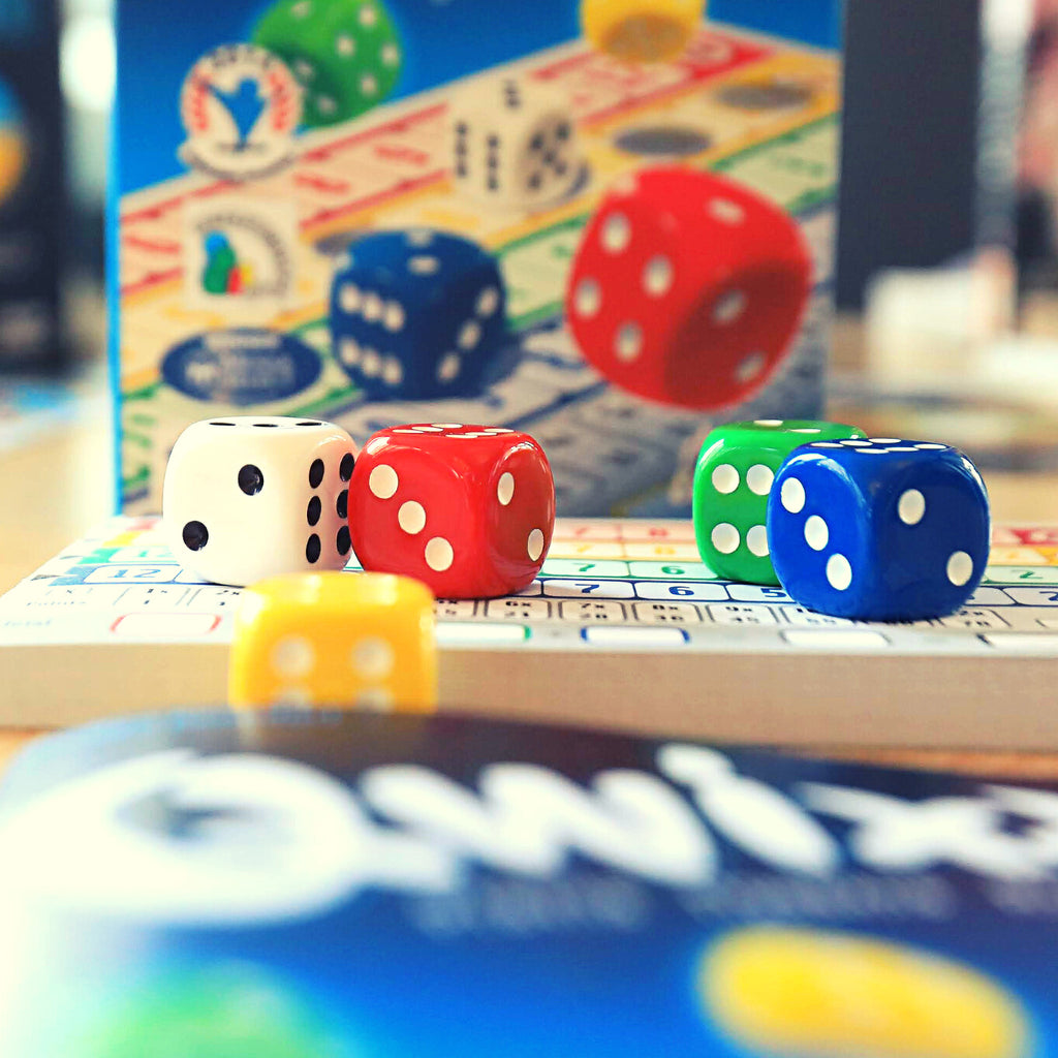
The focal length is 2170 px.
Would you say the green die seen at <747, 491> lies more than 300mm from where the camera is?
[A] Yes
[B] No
B
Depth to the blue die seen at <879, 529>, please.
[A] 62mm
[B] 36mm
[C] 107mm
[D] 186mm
D
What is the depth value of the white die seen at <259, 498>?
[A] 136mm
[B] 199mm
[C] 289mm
B
